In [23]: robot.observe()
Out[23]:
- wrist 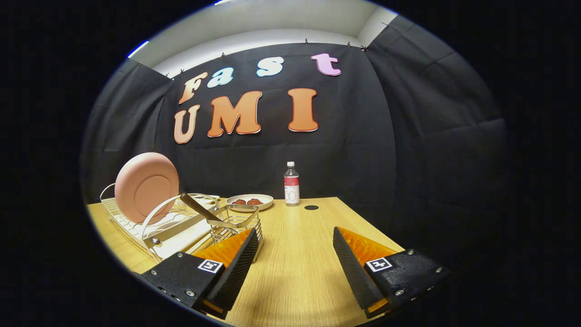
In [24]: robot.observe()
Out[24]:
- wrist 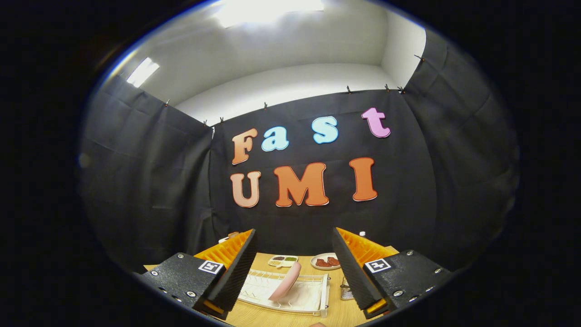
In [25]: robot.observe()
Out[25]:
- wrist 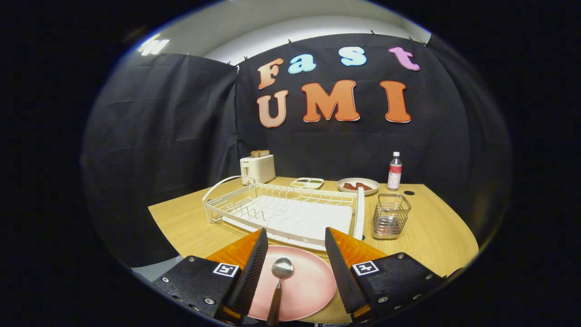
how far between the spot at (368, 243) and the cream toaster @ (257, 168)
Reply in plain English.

Straight-line distance, the spot at (368, 243) to the cream toaster @ (257, 168): 58.7 centimeters.

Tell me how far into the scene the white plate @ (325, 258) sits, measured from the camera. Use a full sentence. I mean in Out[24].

The range from the camera to the white plate @ (325, 258) is 71.1 centimeters.

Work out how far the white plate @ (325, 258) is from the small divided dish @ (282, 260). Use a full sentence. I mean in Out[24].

In the real scene, the white plate @ (325, 258) and the small divided dish @ (282, 260) are separated by 25.0 centimeters, point to point.

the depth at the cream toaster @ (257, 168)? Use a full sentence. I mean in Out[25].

The image puts the cream toaster @ (257, 168) at a depth of 69.9 centimeters.

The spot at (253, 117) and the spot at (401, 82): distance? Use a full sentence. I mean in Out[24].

As the crow flies, the spot at (253, 117) to the spot at (401, 82) is 199.3 centimeters.

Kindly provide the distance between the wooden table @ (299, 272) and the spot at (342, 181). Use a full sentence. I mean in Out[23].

A string stretched from the wooden table @ (299, 272) to the spot at (342, 181) would measure 65.4 centimeters.

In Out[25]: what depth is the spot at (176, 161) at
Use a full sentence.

The camera sees the spot at (176, 161) at a depth of 78.3 centimeters.

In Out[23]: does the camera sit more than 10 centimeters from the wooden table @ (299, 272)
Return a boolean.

True

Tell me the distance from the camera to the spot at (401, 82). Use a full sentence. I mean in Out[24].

Judging by eye, the spot at (401, 82) is 123.7 centimeters from the camera.

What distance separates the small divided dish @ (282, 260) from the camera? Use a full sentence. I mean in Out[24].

The small divided dish @ (282, 260) lies at roughly 70.8 centimeters from the camera.

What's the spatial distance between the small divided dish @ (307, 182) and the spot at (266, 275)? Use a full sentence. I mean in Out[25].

As the crow flies, the small divided dish @ (307, 182) to the spot at (266, 275) is 62.3 centimeters.

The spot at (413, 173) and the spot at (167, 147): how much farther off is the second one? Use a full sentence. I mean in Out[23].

The front-to-back separation from the spot at (413, 173) back to the spot at (167, 147) is 22.4 centimeters.

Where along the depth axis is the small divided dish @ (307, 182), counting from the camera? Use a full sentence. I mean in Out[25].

Measured from the camera, the small divided dish @ (307, 182) is 78.7 centimeters away.

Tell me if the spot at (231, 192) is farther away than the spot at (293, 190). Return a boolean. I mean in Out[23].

True

